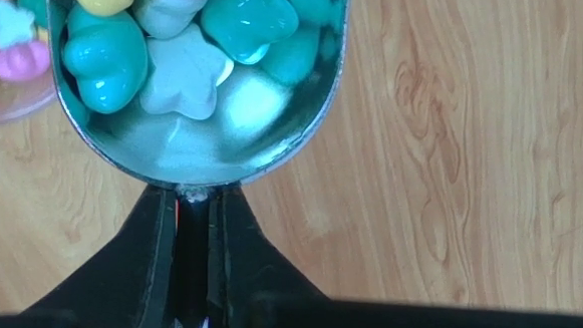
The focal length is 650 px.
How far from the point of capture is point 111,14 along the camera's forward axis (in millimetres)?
102

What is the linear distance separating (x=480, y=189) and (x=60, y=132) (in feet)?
0.790

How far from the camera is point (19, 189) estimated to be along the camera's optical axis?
291mm

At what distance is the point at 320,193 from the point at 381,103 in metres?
0.057

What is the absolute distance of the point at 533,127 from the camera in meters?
0.393

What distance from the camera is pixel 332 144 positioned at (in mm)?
347

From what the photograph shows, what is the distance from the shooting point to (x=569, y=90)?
39.2cm

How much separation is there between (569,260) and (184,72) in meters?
0.396

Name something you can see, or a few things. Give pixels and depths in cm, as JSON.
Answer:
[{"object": "wooden table", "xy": [521, 65], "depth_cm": 37.3}]

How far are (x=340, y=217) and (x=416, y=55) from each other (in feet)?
0.314

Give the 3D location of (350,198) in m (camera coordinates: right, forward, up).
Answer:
(0.031, 0.364, -0.018)

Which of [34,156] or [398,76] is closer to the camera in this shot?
[34,156]

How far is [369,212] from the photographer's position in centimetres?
37.3

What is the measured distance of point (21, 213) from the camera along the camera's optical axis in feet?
0.972

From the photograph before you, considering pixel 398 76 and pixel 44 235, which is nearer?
pixel 44 235

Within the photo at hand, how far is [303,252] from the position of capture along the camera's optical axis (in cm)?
36.7

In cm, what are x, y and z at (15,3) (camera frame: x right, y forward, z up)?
(-10.7, 23.7, 6.3)

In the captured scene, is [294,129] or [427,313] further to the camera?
[294,129]
